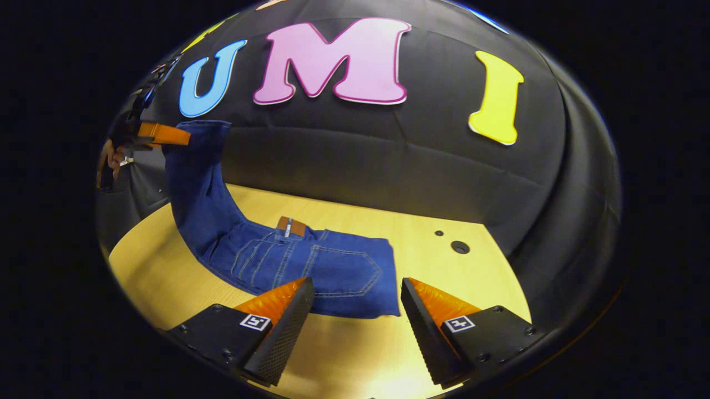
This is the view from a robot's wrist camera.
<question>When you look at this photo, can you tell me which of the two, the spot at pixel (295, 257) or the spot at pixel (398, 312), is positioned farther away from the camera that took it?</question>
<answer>the spot at pixel (295, 257)</answer>
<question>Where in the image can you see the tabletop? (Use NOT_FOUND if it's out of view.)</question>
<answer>(444, 260)</answer>
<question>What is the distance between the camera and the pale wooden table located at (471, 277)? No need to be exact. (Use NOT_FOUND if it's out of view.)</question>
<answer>11 inches</answer>
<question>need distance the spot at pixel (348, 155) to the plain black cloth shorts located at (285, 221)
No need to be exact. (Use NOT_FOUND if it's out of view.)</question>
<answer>NOT_FOUND</answer>
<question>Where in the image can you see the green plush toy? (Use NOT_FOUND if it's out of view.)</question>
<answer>NOT_FOUND</answer>
